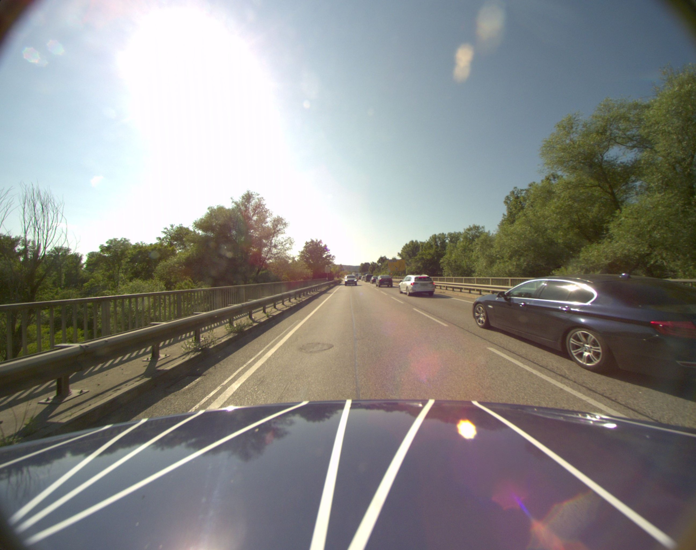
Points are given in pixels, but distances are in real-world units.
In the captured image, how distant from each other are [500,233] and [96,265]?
264 ft

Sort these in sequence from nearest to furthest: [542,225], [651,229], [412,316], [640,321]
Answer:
[640,321] < [412,316] < [651,229] < [542,225]

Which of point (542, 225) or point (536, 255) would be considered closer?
point (536, 255)

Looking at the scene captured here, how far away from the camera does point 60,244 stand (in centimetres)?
1410

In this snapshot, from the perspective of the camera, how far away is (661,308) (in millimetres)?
3203

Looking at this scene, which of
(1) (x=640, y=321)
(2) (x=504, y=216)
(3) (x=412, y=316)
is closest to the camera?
(1) (x=640, y=321)

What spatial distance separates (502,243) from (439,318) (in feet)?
55.8

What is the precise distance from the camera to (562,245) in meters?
18.8

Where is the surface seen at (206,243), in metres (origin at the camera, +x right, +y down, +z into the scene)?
(-17.83, -4.28, 30.41)

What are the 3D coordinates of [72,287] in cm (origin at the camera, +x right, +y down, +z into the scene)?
(-4550, 161, 4012)

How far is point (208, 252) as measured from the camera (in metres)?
29.1

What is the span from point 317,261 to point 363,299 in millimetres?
35808

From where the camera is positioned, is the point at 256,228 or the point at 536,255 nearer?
the point at 536,255

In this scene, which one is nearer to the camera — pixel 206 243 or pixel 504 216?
pixel 206 243

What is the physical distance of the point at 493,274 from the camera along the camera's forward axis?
19.1 meters

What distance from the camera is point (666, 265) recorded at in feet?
42.2

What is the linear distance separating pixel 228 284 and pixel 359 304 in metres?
23.6

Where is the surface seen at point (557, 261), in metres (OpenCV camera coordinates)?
(15.14, -1.19, 17.74)

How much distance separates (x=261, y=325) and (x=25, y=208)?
57.5 ft

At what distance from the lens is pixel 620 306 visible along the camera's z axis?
11.2 ft

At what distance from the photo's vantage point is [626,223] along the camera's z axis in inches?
557

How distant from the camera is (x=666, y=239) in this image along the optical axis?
12.4 metres

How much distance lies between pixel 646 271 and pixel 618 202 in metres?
6.75
